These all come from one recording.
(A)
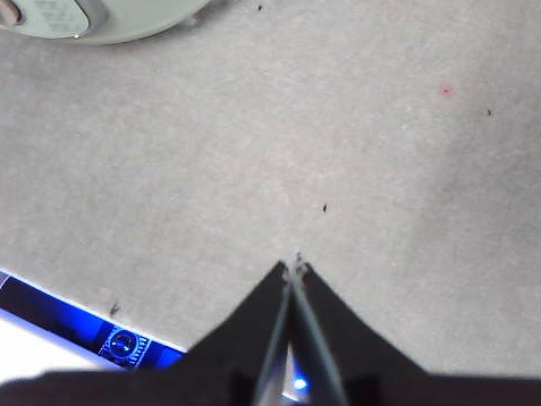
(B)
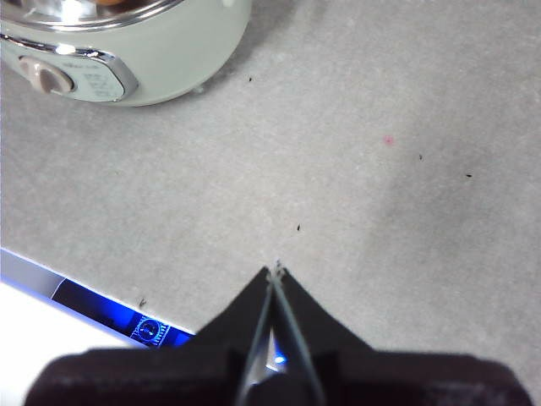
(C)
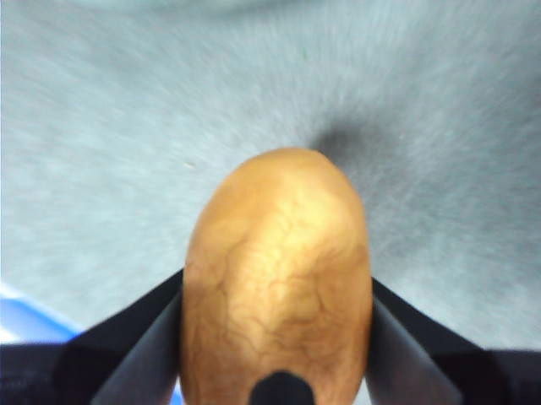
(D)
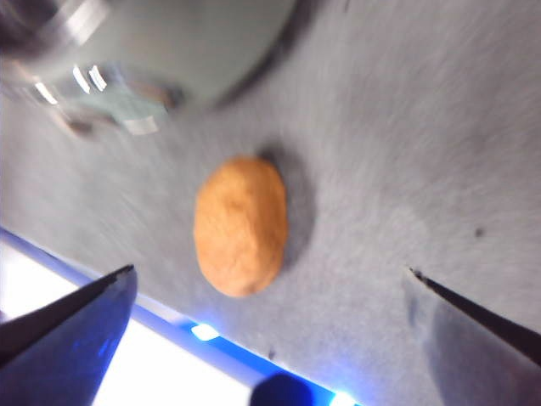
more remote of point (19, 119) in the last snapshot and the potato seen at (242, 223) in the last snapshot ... point (19, 119) in the last snapshot
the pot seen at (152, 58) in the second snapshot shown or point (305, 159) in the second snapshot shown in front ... pot seen at (152, 58) in the second snapshot shown
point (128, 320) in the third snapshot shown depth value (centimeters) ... 8.9
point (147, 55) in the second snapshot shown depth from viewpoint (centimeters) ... 30.1
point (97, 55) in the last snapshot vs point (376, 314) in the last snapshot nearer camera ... point (97, 55) in the last snapshot
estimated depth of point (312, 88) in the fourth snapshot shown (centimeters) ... 26.9
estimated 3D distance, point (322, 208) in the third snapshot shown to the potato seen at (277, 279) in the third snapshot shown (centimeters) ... 2.0
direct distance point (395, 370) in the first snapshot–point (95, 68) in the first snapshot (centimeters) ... 36.8
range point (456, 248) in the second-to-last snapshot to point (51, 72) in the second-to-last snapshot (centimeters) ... 20.9
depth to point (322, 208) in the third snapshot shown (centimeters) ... 8.9
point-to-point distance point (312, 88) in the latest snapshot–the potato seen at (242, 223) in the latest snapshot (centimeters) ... 10.9
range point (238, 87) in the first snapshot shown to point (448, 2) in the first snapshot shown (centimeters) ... 18.5
